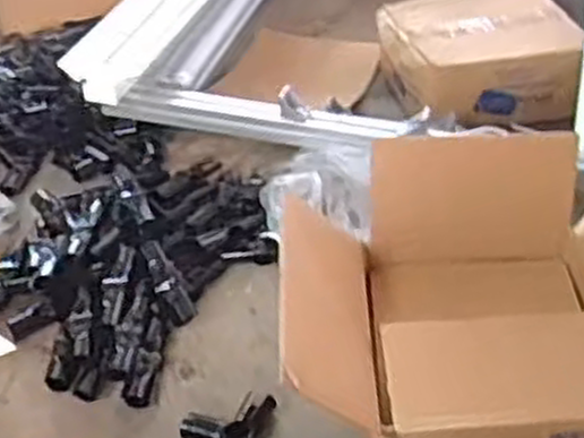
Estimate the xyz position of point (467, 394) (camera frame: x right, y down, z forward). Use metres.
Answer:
(0.221, 0.221, 1.125)

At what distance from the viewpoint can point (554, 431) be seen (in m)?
0.959

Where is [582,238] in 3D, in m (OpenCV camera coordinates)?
(0.388, 0.026, 1.187)

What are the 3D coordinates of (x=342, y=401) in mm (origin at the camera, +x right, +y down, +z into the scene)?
(52, 189, 936)

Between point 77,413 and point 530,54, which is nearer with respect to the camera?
point 77,413

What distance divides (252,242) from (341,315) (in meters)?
0.339

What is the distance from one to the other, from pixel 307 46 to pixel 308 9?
181mm

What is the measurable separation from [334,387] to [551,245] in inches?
16.22

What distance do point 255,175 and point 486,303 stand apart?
1.529ft

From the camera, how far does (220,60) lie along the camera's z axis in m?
1.771

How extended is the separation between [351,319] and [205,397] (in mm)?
232

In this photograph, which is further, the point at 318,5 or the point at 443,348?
the point at 318,5

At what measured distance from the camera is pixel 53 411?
1.158 meters

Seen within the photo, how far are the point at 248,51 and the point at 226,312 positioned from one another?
3.036ft

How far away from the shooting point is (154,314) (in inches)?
48.54

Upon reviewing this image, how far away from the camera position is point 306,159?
141.4 cm

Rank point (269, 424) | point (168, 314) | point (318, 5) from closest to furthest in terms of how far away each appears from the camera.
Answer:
1. point (269, 424)
2. point (168, 314)
3. point (318, 5)

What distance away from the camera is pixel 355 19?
2.002 metres

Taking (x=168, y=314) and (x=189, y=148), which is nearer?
(x=168, y=314)

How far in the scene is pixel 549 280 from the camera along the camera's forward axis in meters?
1.185

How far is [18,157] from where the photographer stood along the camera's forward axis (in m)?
1.562

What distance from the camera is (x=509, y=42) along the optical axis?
167.4 cm

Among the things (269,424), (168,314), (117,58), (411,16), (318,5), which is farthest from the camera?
(318,5)
